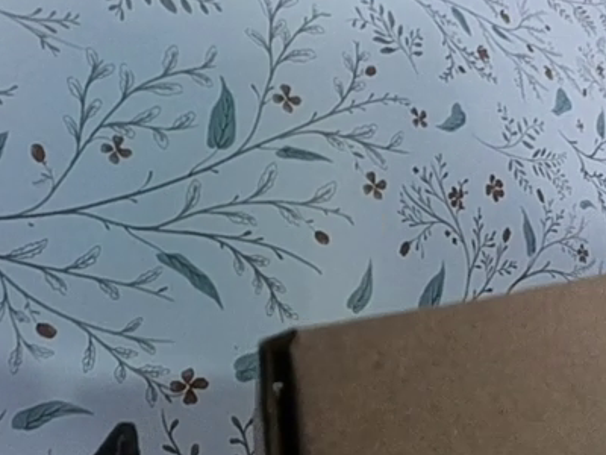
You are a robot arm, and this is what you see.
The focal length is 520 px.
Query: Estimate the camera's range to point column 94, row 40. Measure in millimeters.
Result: 205 mm.
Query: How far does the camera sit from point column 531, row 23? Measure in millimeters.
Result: 363 mm.
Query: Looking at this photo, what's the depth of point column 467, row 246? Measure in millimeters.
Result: 287 mm.
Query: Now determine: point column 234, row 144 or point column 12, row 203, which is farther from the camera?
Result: Point column 234, row 144.
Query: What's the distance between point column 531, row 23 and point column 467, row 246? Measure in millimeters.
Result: 205 mm.
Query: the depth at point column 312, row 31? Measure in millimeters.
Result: 260 mm.
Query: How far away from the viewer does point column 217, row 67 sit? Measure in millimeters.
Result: 231 mm.
